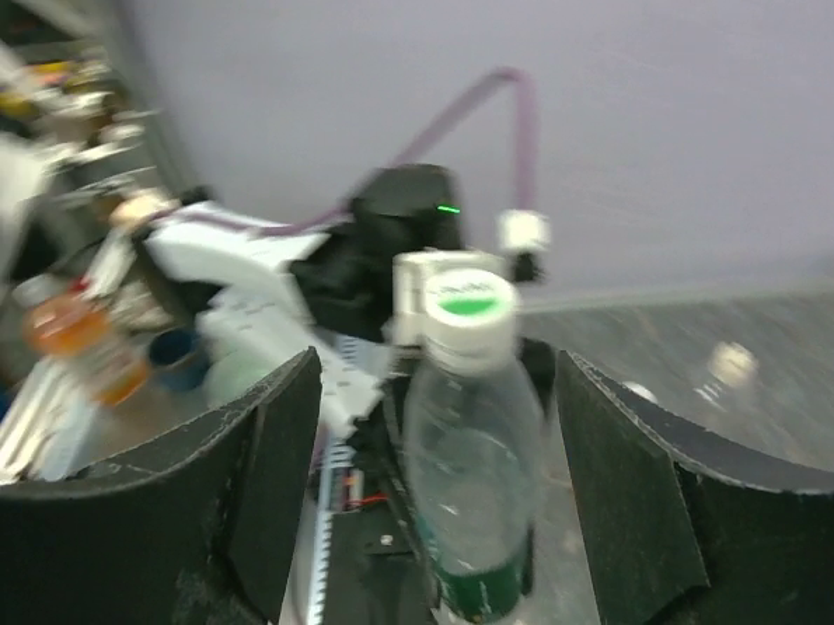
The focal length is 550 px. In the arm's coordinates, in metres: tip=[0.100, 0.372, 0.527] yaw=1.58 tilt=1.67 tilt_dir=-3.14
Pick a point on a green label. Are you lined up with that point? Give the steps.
Green label: pixel (484, 597)
Going straight down, the gripper lands at: (457, 538)
Error right in the image ≈ 0.011 m
Error up in the image ≈ -0.010 m
Image right, in the arm's axes = (cos(yaw), sin(yaw)) = (cos(1.58), sin(1.58)) = (-0.009, 1.000)
Image up, in the arm's axes = (-sin(yaw), cos(yaw)) = (-1.000, -0.009)
Move = error right · image right + error up · image up = 0.011 · (-0.009, 1.000) + (-0.010) · (-1.000, -0.009) = (0.010, 0.011) m
New position = tip + move = (0.100, 0.372) + (0.010, 0.011) = (0.110, 0.383) m
Length of the move = √(0.010² + 0.011²) = 0.015 m
Lined up (within 0.02 m)? 0.015 < 0.02, so yes
